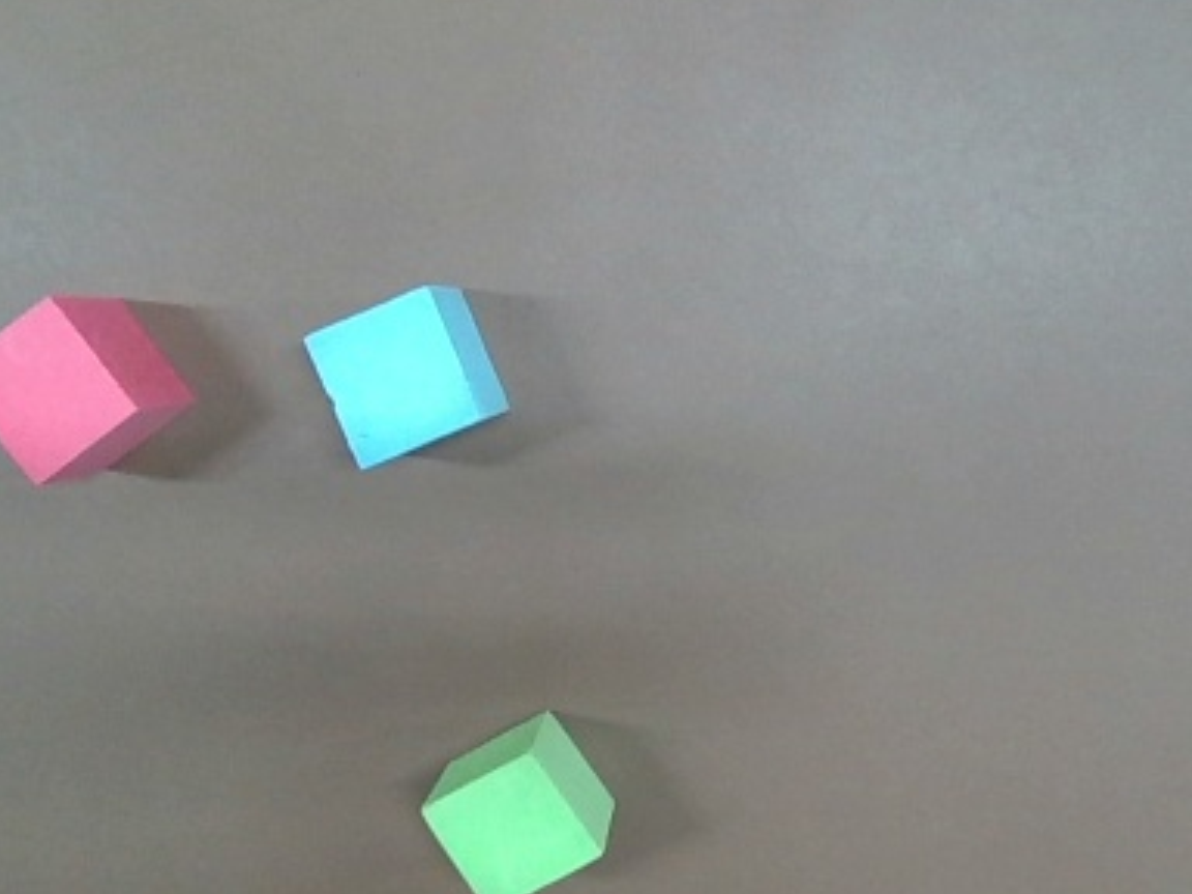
In this picture, the pink block at (76, 383) is positioned, with respect to the green block at (516, 811), to the left.
Measured against the light blue matte cube at (405, 374), the pink block at (76, 383) falls to the left in the image.
Considering only the image's vertical axis, the way the pink block at (76, 383) lies from the green block at (516, 811) is up.
Sliding the light blue matte cube at (405, 374) over to the green block at (516, 811) would move it in the image in this vertical direction: down.
